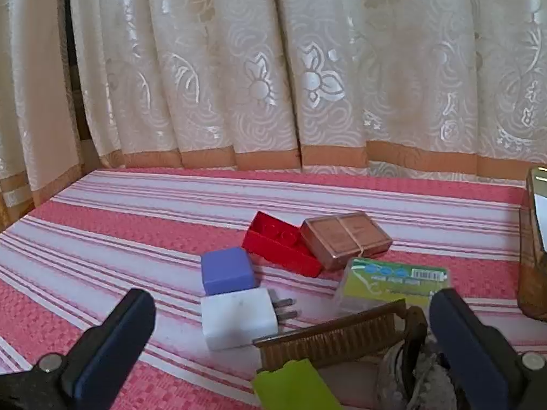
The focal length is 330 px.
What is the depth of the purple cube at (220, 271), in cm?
25.4
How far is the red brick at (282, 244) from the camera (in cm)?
24.9
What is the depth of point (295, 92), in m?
0.410
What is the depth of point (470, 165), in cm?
40.0
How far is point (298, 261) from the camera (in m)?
0.252
